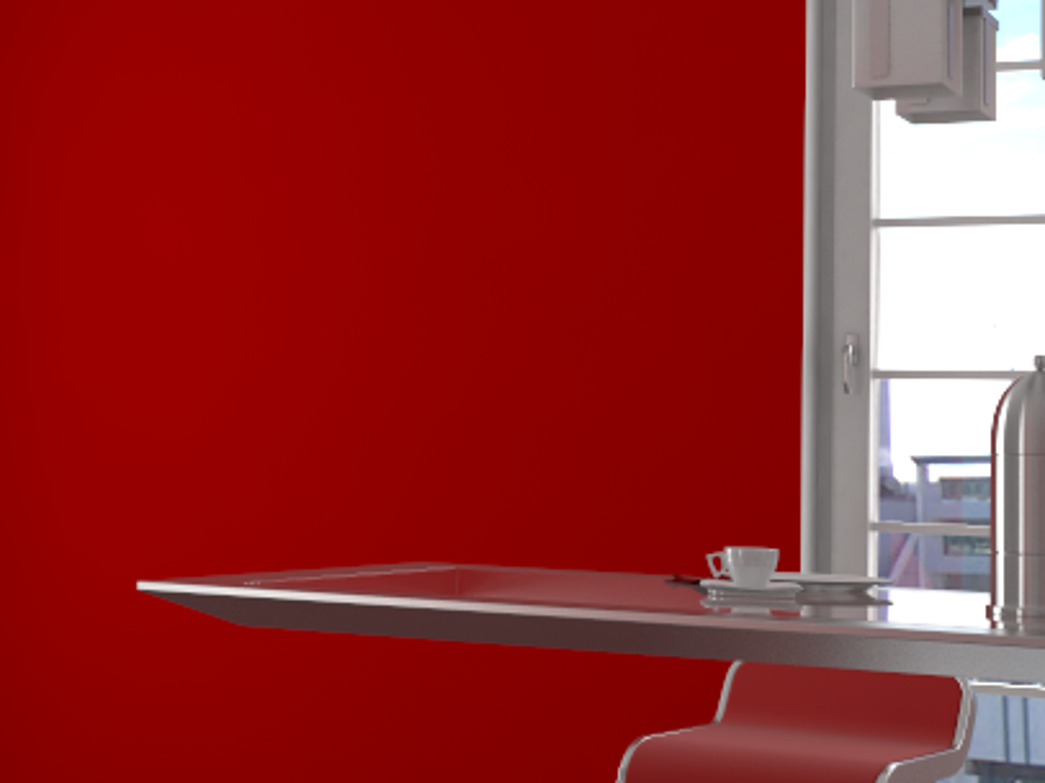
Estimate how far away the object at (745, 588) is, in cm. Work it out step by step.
Endpoints: (699, 587), (804, 589)
Actual size ≈ 12.6 cm
Apparent size = √((804 − 699)² + (589 − 587)²) = 105 px
Focal length ≈ 2280 px
Distance from the camera = focal length × actual size / apparent size = 2280 × 12.6 / 105 = 273.6 cm
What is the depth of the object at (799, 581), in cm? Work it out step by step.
Endpoints: (705, 580), (887, 583)
Actual size ≈ 23.2 cm
Apparent size = √((887 − 705)² + (583 − 580)²) = 182 px
Distance from the camera = focal length × actual size / apparent size = 2280 × 23.2 / 182 = 290.6 cm
